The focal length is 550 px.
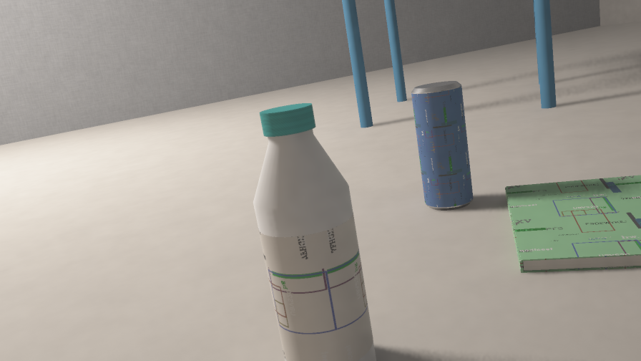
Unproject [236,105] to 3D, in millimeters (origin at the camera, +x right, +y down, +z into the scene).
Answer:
(-361, -321, 2379)

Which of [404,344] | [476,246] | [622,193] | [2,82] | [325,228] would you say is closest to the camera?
[325,228]

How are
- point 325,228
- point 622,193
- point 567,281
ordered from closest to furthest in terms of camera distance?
point 325,228 < point 567,281 < point 622,193

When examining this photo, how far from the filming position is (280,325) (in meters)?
0.329

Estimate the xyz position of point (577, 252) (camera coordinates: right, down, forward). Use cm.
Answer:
(19.7, 5.5, 42.3)

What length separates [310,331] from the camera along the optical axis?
0.314 metres

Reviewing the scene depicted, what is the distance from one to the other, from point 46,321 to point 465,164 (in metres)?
0.434

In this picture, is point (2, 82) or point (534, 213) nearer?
point (534, 213)

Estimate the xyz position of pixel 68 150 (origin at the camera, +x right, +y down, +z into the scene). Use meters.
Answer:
(-0.806, -0.095, 1.768)

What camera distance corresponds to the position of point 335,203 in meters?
0.303

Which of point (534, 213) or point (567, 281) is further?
point (534, 213)

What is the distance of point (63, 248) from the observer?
0.705 metres

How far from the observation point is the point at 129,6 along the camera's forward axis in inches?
99.97

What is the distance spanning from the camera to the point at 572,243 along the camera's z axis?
1.447ft

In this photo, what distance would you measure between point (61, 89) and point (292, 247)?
2.496 meters

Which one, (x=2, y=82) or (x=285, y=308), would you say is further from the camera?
(x=2, y=82)

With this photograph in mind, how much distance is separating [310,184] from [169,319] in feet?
0.737

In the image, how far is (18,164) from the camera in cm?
163.6

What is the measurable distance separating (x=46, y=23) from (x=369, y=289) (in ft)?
8.023

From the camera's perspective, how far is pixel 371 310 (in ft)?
1.349

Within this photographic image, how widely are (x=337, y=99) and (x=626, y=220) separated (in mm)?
1496

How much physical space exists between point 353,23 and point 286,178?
0.947 meters

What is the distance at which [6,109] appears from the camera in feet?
7.871
